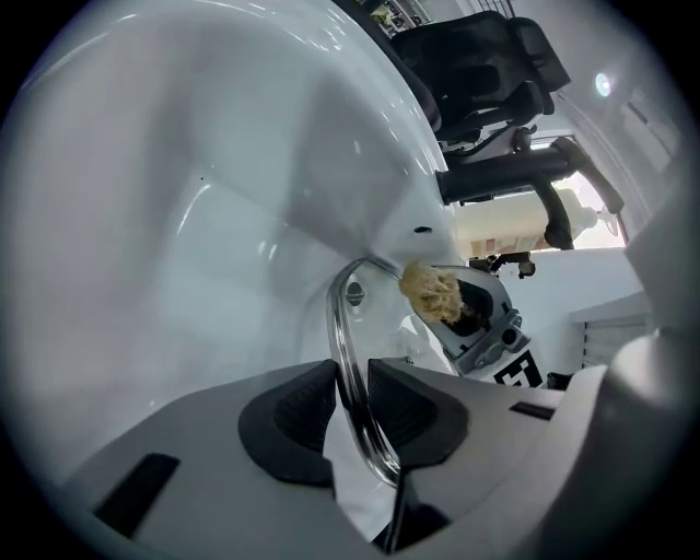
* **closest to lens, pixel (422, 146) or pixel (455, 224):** Pixel (422, 146)
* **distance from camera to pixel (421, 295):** 145 millimetres
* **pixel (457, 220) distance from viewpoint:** 224 millimetres
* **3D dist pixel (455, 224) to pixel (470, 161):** 1030 millimetres
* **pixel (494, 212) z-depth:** 187 millimetres
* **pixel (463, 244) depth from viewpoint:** 231 millimetres
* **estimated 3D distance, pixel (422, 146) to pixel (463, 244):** 164 millimetres
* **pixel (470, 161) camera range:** 773 millimetres
